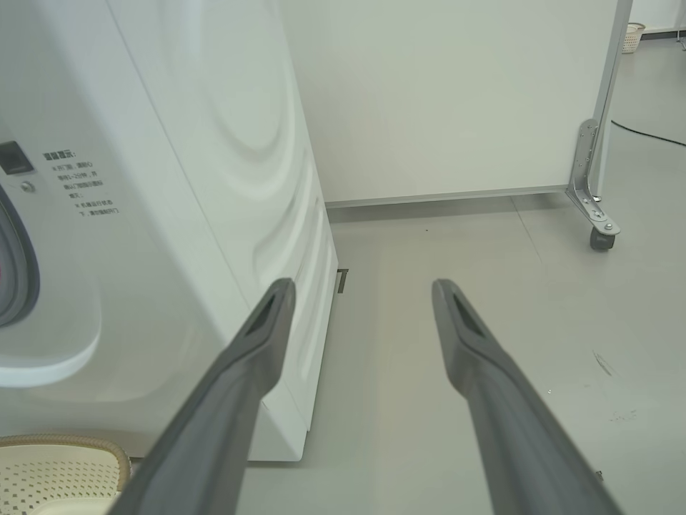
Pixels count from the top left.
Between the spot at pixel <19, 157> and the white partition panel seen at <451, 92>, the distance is 76.7 centimeters.
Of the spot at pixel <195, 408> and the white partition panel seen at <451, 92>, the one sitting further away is the white partition panel seen at <451, 92>.
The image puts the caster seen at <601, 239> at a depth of 75.7 centimeters.
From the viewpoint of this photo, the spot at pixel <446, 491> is 44.7 centimeters away.
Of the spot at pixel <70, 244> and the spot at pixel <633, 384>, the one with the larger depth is the spot at pixel <633, 384>.
